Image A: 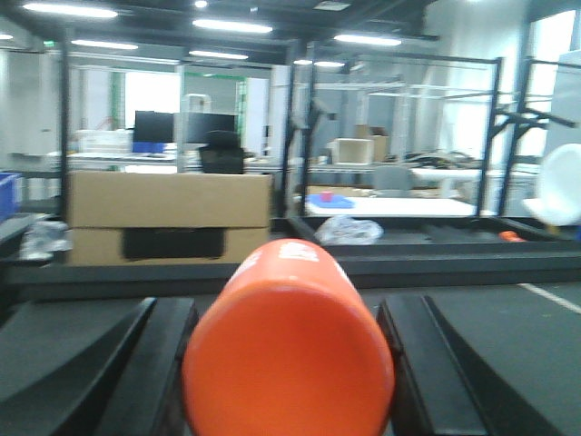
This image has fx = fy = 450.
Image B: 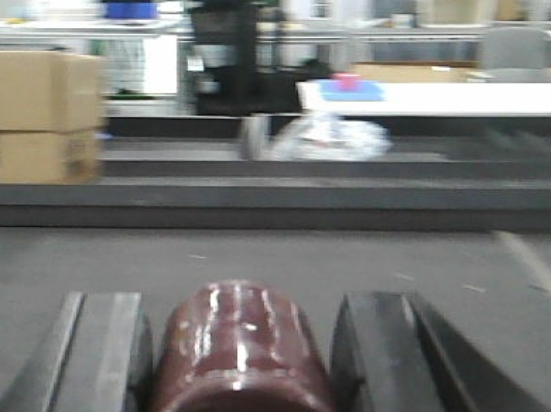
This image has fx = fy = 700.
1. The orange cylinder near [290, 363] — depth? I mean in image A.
95 mm
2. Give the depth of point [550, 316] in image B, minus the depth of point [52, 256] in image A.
-220 mm
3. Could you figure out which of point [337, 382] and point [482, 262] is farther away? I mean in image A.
point [482, 262]
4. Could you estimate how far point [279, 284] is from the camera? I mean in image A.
96 mm
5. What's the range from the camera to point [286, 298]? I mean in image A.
95 mm
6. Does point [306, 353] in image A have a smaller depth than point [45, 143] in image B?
yep
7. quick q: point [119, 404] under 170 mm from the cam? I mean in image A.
yep
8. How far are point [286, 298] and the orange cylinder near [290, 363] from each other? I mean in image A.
14 mm
